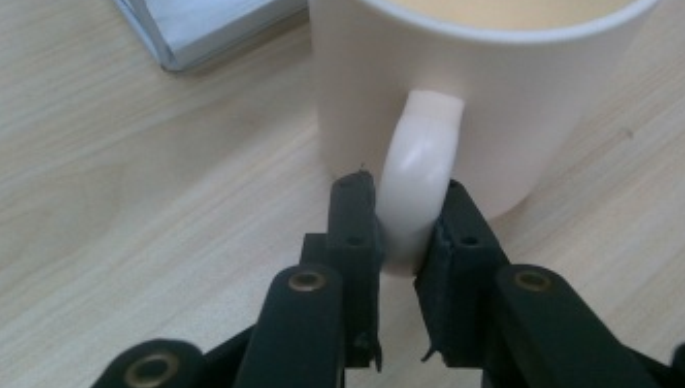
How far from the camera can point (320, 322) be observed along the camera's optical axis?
2.52 inches

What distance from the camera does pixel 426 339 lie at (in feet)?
0.482

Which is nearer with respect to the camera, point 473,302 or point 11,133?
point 473,302

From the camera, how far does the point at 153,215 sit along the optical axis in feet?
0.539

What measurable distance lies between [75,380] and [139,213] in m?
0.057

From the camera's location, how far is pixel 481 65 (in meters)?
0.080

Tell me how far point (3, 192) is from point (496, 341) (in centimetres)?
18.0

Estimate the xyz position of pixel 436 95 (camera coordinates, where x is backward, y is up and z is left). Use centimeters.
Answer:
(-8.8, 2.0, -1.9)

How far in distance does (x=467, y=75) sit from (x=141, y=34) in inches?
6.44

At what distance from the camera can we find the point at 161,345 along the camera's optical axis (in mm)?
63

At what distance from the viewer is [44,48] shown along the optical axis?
0.641ft

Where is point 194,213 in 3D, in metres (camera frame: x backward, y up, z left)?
(-0.165, -0.007, 0.054)

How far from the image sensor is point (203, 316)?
0.150 m

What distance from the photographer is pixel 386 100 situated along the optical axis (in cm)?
9.6

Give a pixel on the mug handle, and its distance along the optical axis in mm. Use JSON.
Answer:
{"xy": [417, 176], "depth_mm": 83}

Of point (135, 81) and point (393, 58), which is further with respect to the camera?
point (135, 81)

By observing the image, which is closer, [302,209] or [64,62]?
[302,209]

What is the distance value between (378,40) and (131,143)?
0.129 meters
